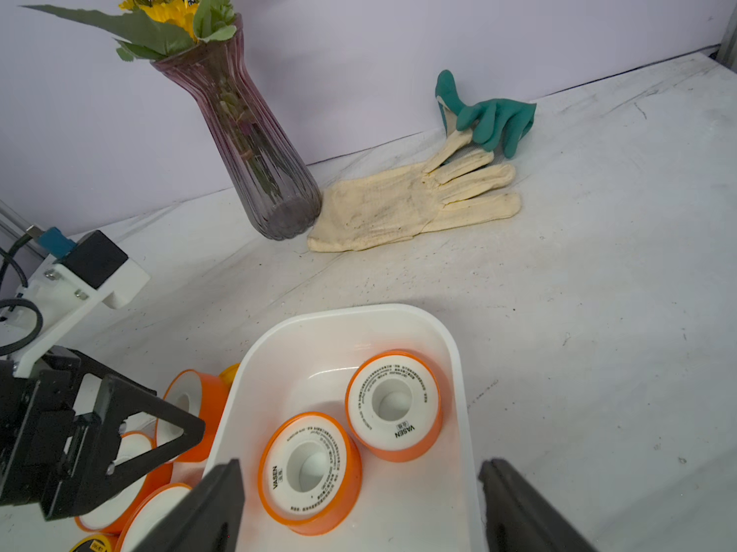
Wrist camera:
The teal glove near (502,116) sits, compared with the orange spool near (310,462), to the right in the photo.
toward the teal glove near (502,116), the camera-relative depth direction for the orange spool: farther
The photo shows the orange spool, relative to the cream glove near (426,196), on the left.
Relative to the teal glove near (502,116), the white storage box near (406,542) in camera depth is closer.
Pushing the orange spool to the cream glove near (426,196) moves it, in depth from the camera, farther
The teal glove near (502,116) is the target; the vertical direction the orange spool needs to travel in the image is up.
In this shot, the vertical image direction of the cream glove near (426,196) with respect to the orange spool is up.
The way the white storage box near (406,542) must go, vertically in the frame, to land at the teal glove near (502,116) is up.
